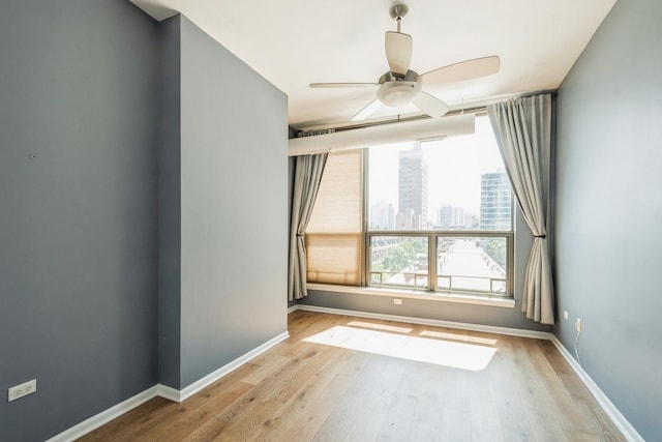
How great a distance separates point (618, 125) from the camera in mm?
2023

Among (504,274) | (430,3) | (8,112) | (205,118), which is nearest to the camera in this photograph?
(8,112)

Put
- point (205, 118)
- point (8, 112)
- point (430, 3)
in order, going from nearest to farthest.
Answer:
point (8, 112)
point (430, 3)
point (205, 118)

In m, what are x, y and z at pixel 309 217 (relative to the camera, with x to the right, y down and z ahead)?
(-0.33, -0.05, 4.60)

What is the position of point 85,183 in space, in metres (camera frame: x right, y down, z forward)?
(-1.54, -0.23, 1.87)

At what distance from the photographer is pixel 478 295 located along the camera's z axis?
3.84 m

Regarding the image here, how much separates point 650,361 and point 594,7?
2.32 metres

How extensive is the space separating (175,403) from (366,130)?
134 inches

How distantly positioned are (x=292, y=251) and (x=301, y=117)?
1959 millimetres

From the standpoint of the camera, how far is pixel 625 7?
6.32 feet

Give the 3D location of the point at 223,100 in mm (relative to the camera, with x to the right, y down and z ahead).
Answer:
(-949, -1064, 2629)

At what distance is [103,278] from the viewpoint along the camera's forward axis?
77.1 inches

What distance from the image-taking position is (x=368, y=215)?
14.6 feet

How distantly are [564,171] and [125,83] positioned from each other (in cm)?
400

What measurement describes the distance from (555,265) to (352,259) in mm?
2480

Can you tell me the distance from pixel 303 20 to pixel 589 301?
322 cm

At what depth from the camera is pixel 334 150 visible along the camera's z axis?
13.4 ft

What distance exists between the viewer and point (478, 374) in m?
2.63

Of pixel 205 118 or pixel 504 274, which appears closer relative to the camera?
pixel 205 118

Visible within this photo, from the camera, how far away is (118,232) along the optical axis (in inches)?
80.3

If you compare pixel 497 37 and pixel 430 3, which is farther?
pixel 497 37

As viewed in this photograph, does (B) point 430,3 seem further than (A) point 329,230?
No

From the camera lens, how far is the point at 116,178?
2.03m
